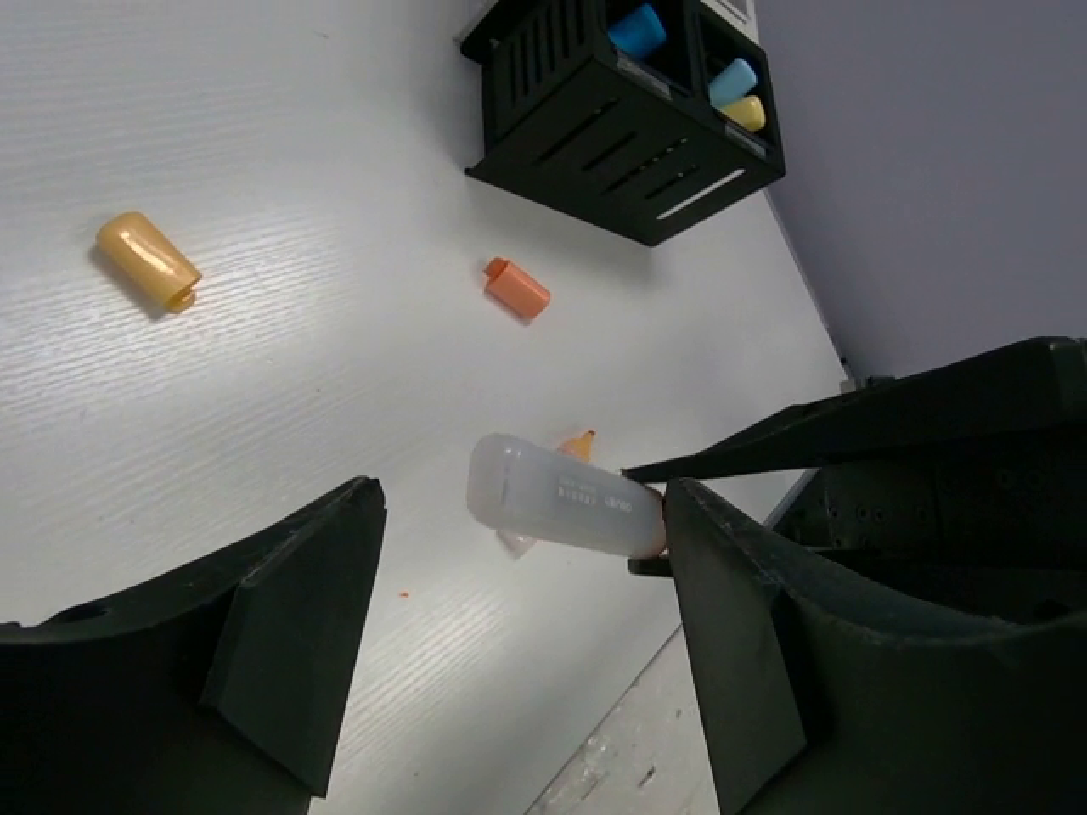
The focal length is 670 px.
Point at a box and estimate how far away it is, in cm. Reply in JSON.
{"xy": [620, 119], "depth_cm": 39.8}
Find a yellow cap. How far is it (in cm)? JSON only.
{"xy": [146, 258], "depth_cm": 28.8}
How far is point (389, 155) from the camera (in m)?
0.408
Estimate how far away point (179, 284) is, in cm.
29.4
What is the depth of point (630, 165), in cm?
44.3
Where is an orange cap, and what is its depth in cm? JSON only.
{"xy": [513, 286], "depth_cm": 42.8}
